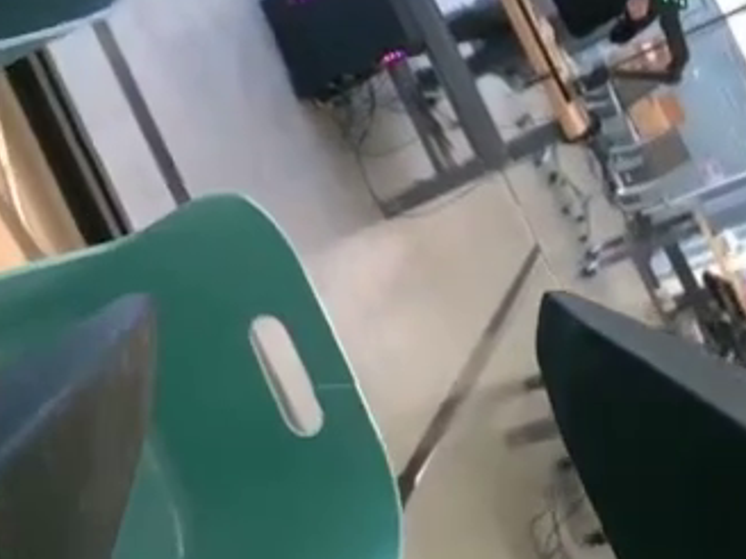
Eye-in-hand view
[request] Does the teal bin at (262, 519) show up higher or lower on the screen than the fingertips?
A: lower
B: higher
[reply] A
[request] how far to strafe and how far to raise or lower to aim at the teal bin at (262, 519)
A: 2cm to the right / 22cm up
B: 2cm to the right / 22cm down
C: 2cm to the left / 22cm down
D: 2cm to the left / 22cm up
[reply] C
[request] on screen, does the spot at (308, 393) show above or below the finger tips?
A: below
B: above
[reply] A
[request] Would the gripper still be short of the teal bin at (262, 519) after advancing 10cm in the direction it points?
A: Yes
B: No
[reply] A
